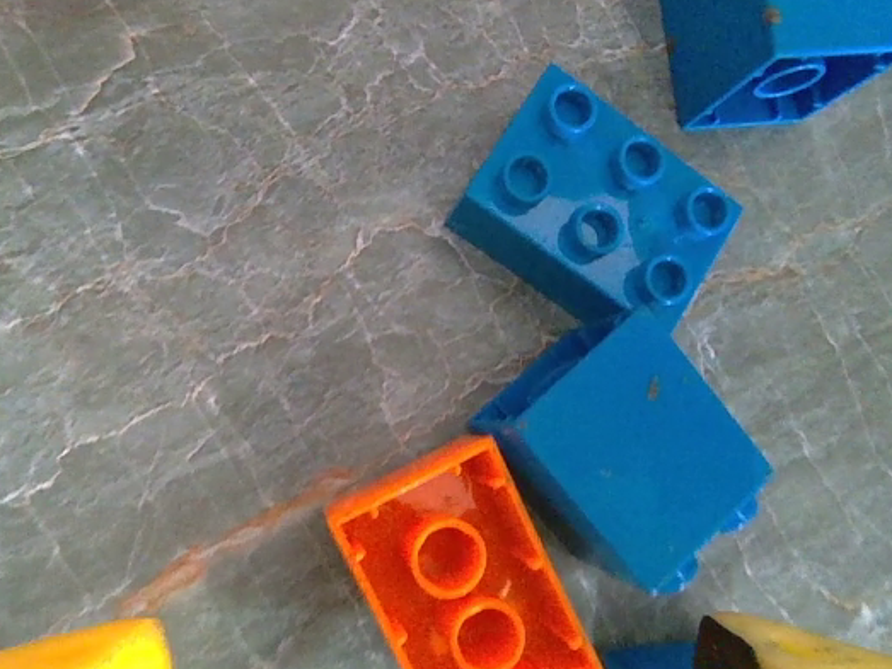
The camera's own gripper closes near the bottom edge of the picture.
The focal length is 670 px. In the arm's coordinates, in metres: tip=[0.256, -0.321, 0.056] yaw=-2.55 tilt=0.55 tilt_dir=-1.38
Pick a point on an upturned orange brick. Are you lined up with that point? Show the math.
Upturned orange brick: at (468, 615)
Going straight down, the gripper lands at: (395, 610)
Error right in the image ≈ 0.012 m
Error up in the image ≈ -0.001 m
Image right, in the arm's axes = (cos(yaw), sin(yaw)) = (cos(-2.55), sin(-2.55)) = (-0.830, -0.558)
Image up, in the arm's axes = (-sin(yaw), cos(yaw)) = (0.558, -0.830)
Move = error right × image right + error up × image up = 0.012 × (-0.830, -0.558) + (-0.001) × (0.558, -0.830) = (-0.011, -0.006) m
Goal = tip + move = (0.256, -0.321) + (-0.011, -0.006) = (0.245, -0.327) m
Length of the move = √((-0.011)² + (-0.006)²) = 0.013 m
Lined up (within 0.02 m)? 0.013 < 0.02, so yes
